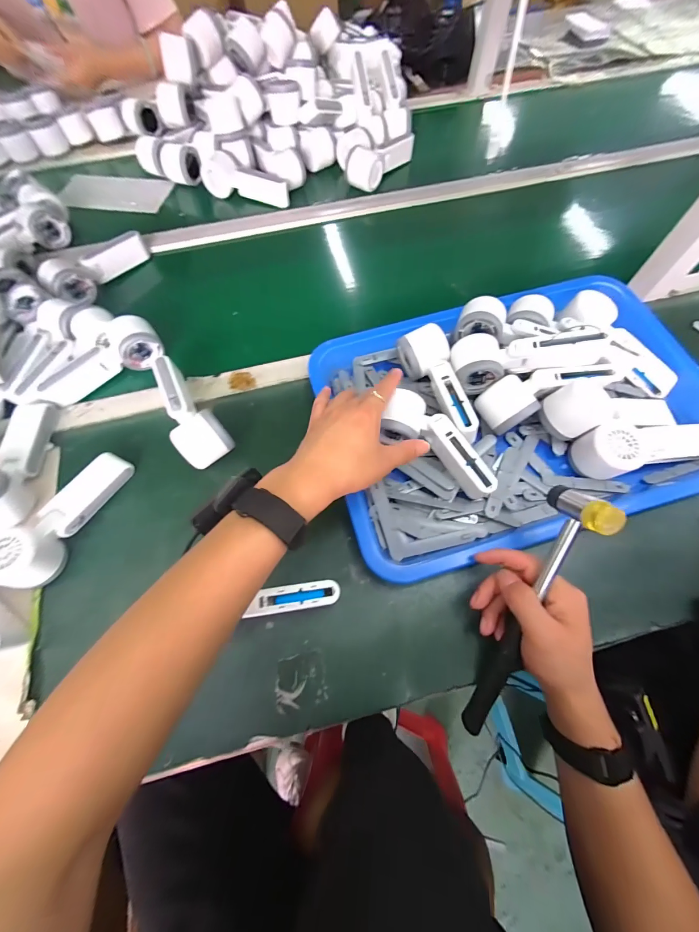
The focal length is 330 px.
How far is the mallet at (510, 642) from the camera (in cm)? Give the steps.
Endpoints: (612, 503), (461, 719)
Physical size ≈ 23.4 cm
Apparent size = √((612 − 461)² + (719 − 503)²) = 264 px
Distance from the camera = focal length × physical size ÷ apparent size = 330 × 23.4 ÷ 264 = 29.2 cm
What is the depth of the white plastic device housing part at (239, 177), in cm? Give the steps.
Endpoints: (201, 164), (289, 206)
Physical size ≈ 18.5 cm
Apparent size = √((289 − 201)² + (206 − 164)²) = 98 px
Distance from the camera = focal length × physical size ÷ apparent size = 330 × 18.5 ÷ 98 = 62.3 cm
